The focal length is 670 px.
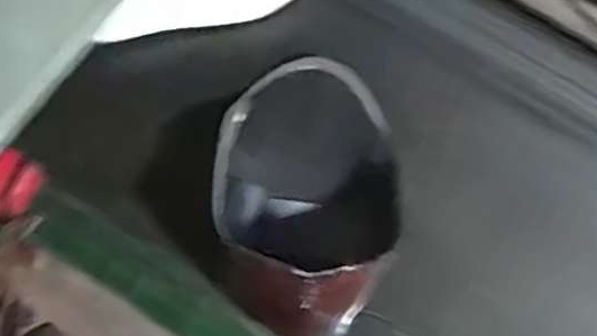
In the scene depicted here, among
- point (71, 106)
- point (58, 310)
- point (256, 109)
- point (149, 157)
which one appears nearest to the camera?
point (58, 310)

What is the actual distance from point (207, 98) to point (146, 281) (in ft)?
0.853

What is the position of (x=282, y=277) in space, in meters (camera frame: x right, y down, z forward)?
(-0.013, 0.084, 0.510)

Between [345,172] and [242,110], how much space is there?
0.396 ft

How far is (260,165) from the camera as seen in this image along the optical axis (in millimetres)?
637

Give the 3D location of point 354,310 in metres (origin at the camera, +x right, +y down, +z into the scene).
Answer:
(0.047, 0.121, 0.560)

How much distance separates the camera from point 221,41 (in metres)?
0.763

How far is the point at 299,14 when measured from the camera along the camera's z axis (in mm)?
752

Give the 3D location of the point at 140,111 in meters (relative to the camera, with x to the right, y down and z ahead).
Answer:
(-0.184, -0.065, 0.772)

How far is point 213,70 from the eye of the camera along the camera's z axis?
0.784m

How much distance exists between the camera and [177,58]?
2.503 feet

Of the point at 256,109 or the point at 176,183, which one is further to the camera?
the point at 176,183

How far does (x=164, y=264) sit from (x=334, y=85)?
0.244 meters

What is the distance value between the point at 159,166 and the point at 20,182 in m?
0.244

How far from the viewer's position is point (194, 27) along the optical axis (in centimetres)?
73.6

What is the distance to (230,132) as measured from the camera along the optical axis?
63.4 cm

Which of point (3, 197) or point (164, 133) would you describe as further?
point (164, 133)

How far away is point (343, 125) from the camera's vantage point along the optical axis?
67.6 cm

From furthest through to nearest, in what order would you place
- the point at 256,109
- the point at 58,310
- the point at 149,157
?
the point at 149,157
the point at 256,109
the point at 58,310

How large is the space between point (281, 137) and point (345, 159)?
2.92 inches

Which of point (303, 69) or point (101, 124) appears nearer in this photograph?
point (303, 69)

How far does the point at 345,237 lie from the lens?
603 mm

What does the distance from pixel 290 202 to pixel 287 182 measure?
0.068ft
